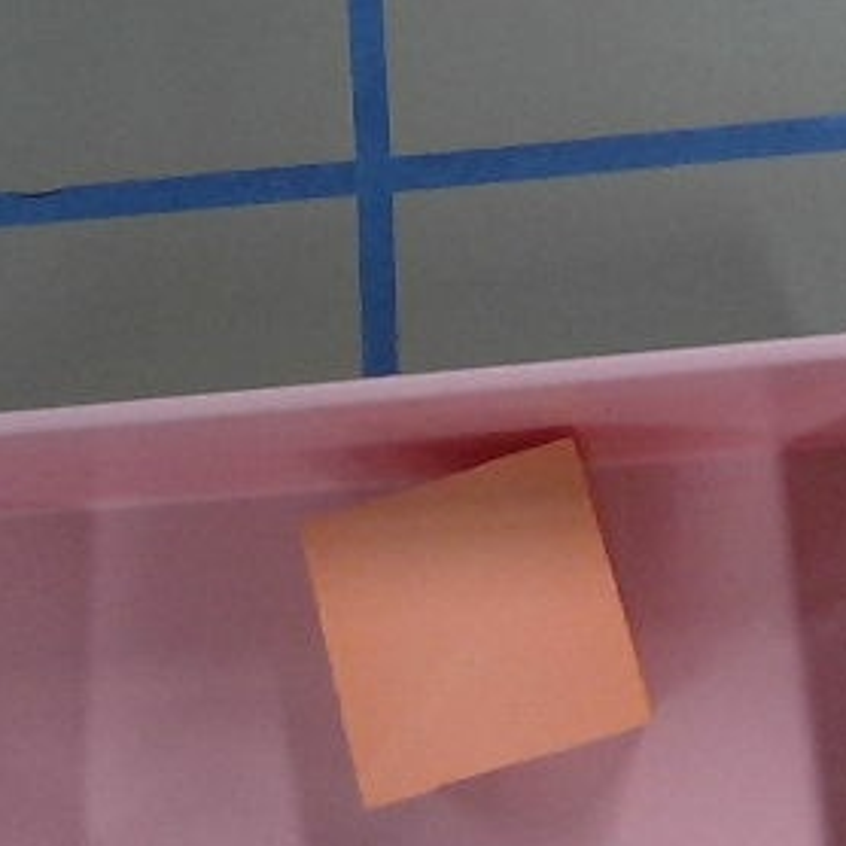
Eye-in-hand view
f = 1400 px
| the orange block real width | 0.062 m |
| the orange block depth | 0.297 m |
